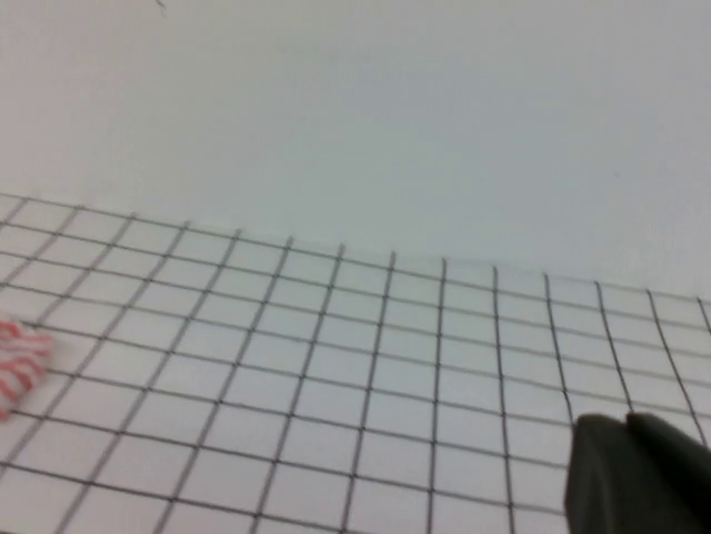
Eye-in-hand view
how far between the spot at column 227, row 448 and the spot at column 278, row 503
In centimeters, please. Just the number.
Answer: 4.9
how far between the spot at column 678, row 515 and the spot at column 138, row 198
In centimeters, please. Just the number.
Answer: 56.1
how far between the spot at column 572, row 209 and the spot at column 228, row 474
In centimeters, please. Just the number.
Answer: 34.2
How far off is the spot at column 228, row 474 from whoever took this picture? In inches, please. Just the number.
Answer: 15.5
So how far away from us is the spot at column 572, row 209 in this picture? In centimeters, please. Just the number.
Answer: 55.1
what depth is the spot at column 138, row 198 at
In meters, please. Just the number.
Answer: 0.589
